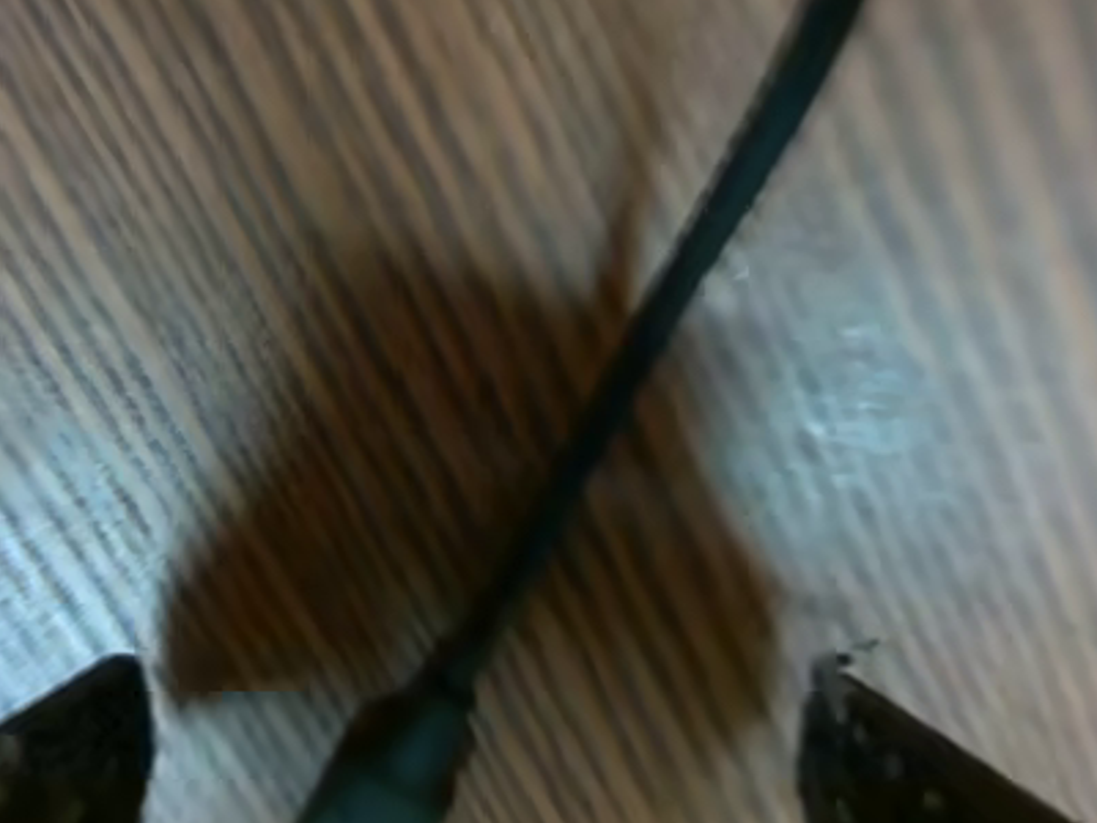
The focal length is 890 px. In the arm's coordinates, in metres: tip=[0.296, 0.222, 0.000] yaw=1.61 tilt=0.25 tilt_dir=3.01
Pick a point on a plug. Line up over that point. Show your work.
Plug: pixel (382, 785)
Where the gripper would land: (477, 679)
Error right in the image ≈ -0.010 m
Error up in the image ≈ -0.010 m
Image right, in the arm's axes = (cos(yaw), sin(yaw)) = (cos(1.61), sin(1.61)) = (-0.039, 0.999)
Image up, in the arm's axes = (-sin(yaw), cos(yaw)) = (-0.999, -0.039)
Move = error right × image right + error up × image up = -0.010 × (-0.039, 0.999) + (-0.010) × (-0.999, -0.039) = (0.010, -0.010) m
Target = tip + move = (0.296, 0.222) + (0.010, -0.010) = (0.306, 0.212) m
Length of the move = √(0.010² + (-0.010)²) = 0.014 m
Lined up before moving (within 0.02 m)? 0.014 < 0.02, so yes
